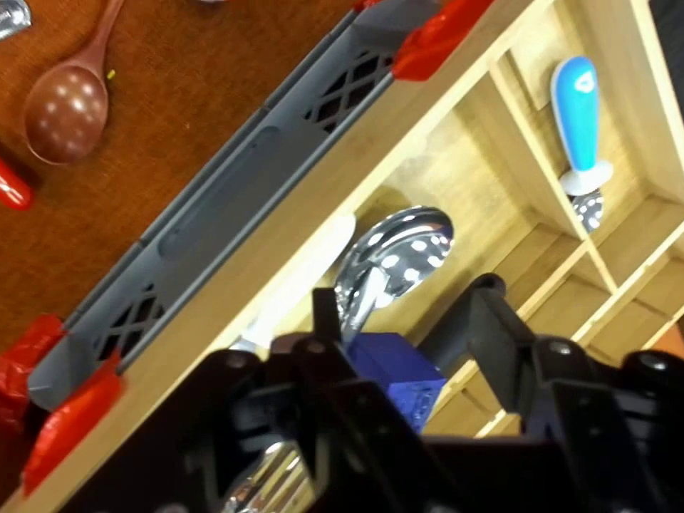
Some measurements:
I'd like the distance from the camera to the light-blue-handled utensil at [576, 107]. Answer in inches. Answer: Around 12 in.
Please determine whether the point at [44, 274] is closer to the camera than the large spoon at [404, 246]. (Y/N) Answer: N.
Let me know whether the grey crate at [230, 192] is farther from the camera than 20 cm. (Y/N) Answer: Y.
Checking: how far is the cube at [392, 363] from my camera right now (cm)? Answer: Around 30 cm.
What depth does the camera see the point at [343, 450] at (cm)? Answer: Around 9 cm.
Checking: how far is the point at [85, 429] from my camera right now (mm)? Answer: Around 263 mm.
